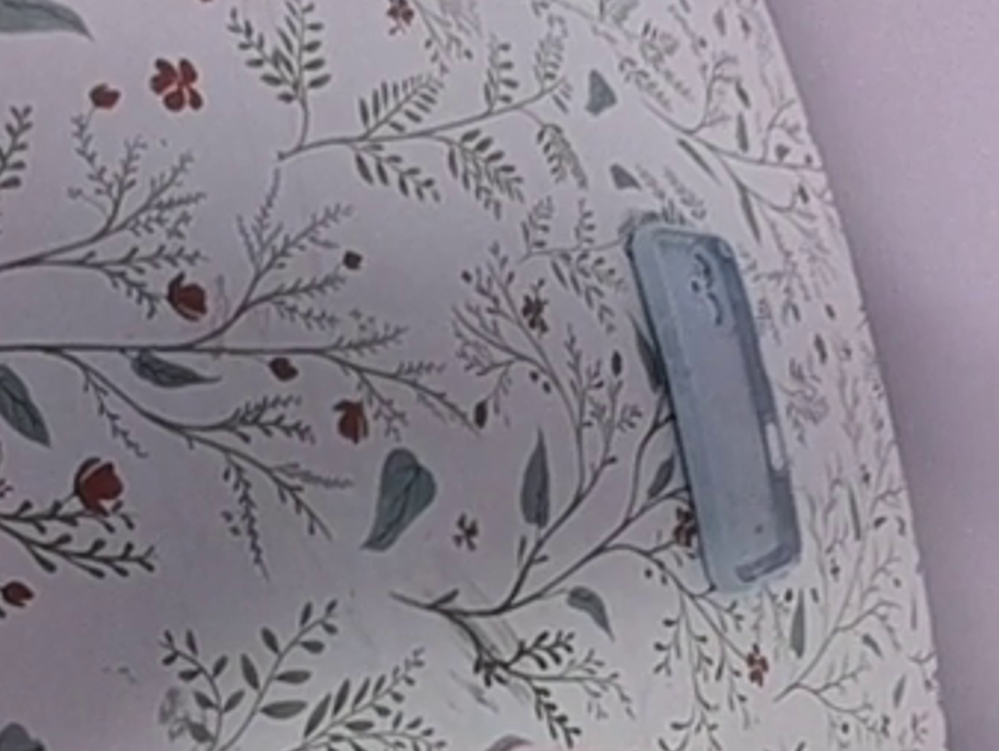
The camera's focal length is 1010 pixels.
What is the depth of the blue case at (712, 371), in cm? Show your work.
Actual size ~ 15.0 cm
Opposite edges: (678, 228), (762, 582)
Apparent size = sqrt((762 - 678)**2 + (582 - 228)**2) = 364 px
Distance from the camera = focal length * actual size / apparent size = 1010 * 15.0 / 364 = 41.6 cm
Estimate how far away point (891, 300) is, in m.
0.607
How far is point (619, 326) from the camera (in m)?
0.364
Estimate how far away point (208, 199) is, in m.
0.242
